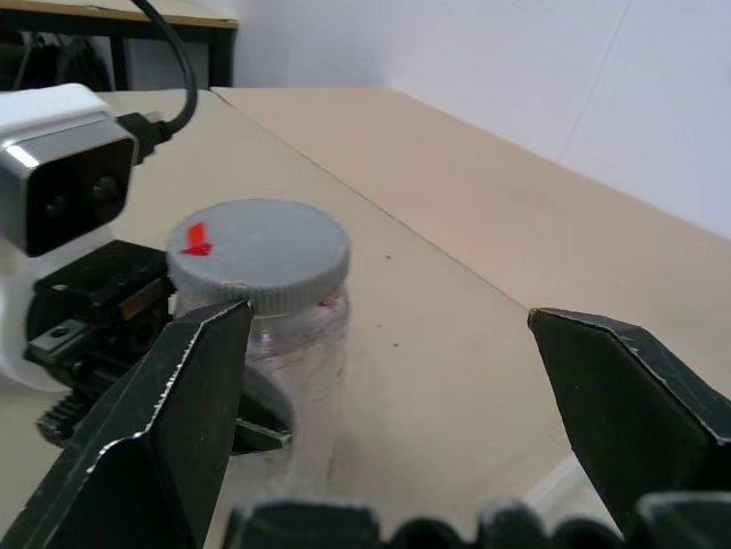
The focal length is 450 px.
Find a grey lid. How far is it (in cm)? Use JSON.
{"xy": [280, 252], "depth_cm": 12.2}
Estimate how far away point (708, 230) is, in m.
0.569
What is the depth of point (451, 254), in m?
0.423
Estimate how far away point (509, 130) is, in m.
0.727
